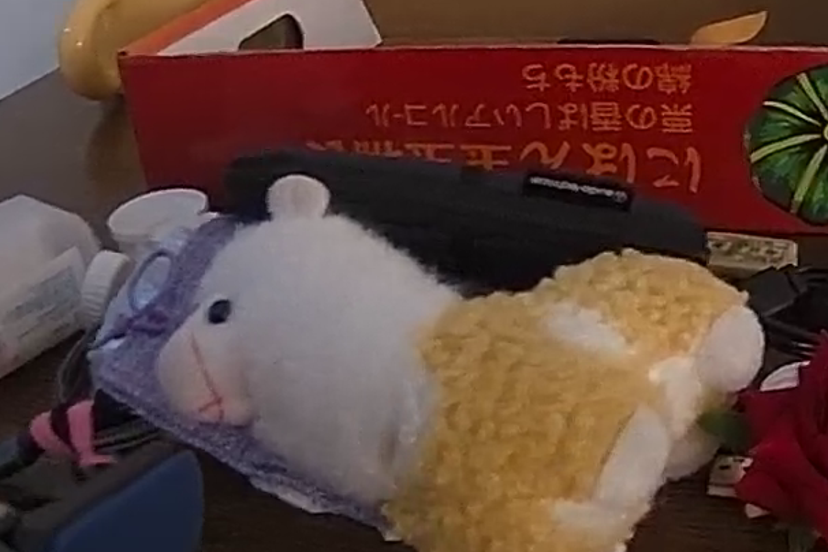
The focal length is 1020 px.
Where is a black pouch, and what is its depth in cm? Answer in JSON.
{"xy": [466, 204], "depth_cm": 29.0}
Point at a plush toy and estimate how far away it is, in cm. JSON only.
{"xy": [493, 388], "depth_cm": 19.7}
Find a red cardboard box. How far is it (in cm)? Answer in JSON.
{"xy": [534, 115], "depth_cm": 36.3}
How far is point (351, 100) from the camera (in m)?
0.380
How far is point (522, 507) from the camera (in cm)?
19.1
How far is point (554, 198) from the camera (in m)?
0.292
